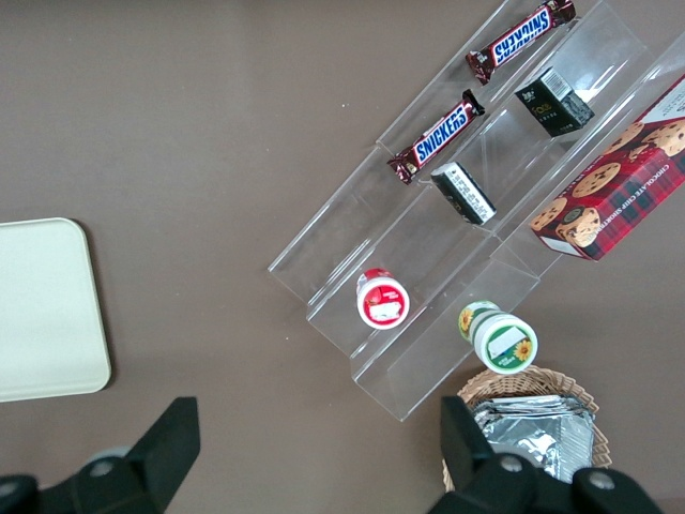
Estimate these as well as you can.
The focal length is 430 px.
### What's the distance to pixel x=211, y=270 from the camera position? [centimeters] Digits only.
60.8

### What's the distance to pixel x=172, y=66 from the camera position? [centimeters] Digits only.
56.4

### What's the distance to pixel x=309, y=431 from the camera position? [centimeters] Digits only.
64.6

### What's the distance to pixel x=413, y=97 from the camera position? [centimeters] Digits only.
58.1

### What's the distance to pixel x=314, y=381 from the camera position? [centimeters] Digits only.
63.5

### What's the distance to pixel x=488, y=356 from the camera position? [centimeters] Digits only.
36.6

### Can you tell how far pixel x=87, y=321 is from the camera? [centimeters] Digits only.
61.0

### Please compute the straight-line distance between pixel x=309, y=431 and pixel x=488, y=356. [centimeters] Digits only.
37.9

